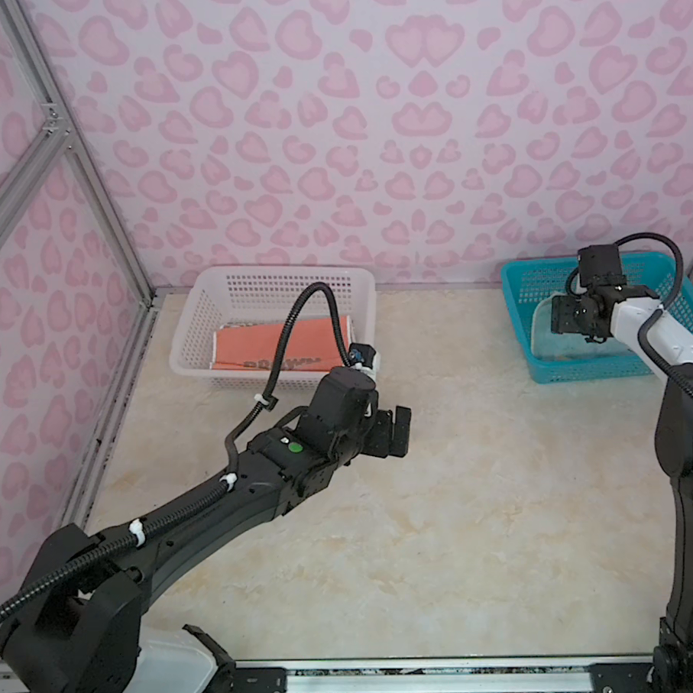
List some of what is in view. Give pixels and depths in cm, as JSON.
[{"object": "aluminium frame diagonal bar", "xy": [50, 137], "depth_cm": 90.4}]
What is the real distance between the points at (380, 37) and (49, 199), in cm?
60.1
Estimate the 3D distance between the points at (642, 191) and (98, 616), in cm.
108.7
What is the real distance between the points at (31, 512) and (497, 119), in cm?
99.2
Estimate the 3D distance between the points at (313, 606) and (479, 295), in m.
0.690
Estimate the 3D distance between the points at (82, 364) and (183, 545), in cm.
69.9
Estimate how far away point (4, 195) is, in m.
0.809
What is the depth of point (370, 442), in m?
0.748
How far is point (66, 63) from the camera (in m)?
0.902
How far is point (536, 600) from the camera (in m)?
0.833
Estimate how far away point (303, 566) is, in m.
0.863
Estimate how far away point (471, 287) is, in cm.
123.7
